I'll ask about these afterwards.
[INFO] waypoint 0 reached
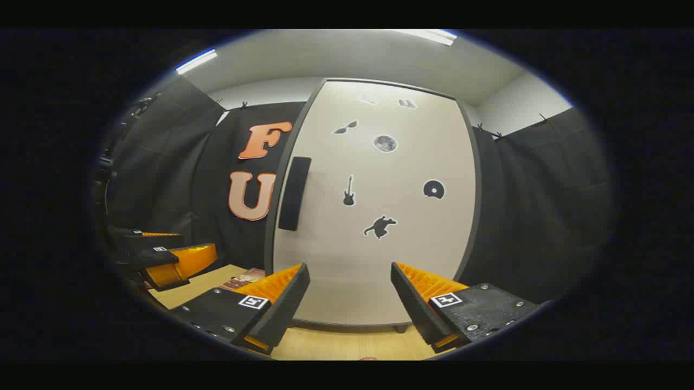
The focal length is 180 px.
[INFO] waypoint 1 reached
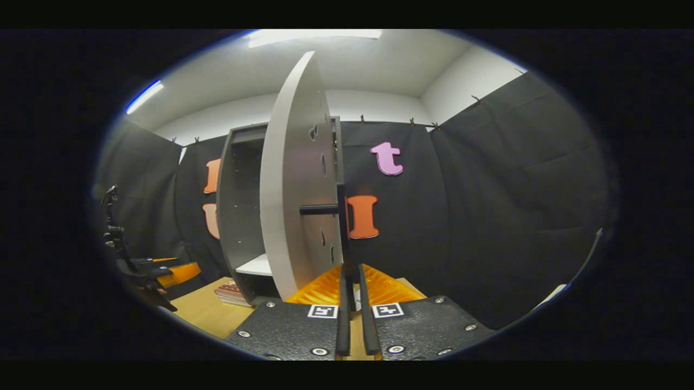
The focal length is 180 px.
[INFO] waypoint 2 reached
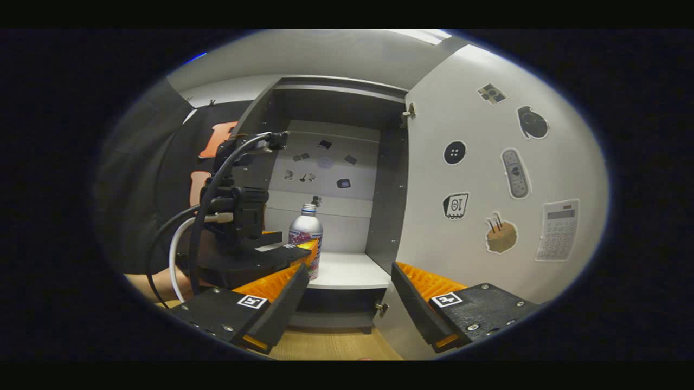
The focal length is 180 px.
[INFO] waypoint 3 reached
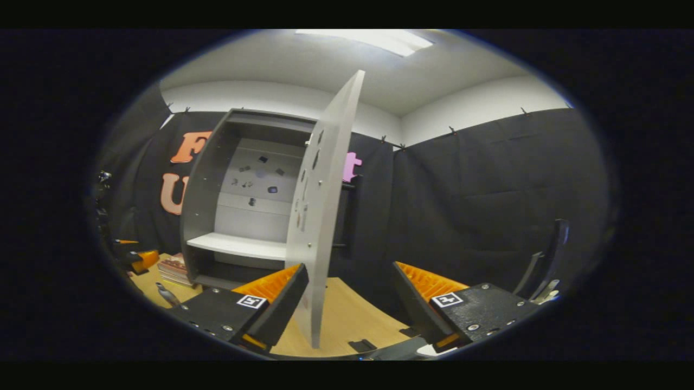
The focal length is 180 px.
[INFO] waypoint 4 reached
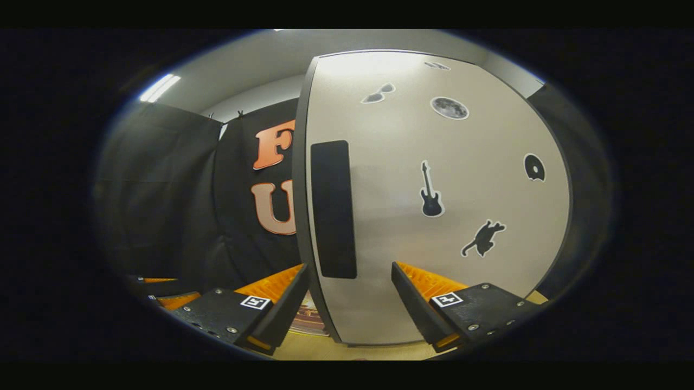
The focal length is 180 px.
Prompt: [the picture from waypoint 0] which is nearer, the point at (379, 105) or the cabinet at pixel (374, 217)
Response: the cabinet at pixel (374, 217)

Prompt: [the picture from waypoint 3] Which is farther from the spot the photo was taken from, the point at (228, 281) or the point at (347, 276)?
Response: the point at (347, 276)

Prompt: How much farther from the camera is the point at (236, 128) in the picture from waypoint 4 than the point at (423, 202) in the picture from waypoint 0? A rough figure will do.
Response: 51 cm

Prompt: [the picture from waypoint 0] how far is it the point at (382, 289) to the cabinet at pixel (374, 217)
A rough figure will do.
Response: ~15 cm

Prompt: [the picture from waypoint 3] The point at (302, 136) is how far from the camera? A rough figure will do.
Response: ~68 cm

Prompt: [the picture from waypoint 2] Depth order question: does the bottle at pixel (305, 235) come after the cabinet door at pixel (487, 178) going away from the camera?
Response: yes

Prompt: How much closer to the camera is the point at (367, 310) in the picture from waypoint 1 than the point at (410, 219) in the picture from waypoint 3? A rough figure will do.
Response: 104 cm

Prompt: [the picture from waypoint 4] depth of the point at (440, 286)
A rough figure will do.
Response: ~9 cm

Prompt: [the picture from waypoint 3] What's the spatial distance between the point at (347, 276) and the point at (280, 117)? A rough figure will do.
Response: ~110 cm

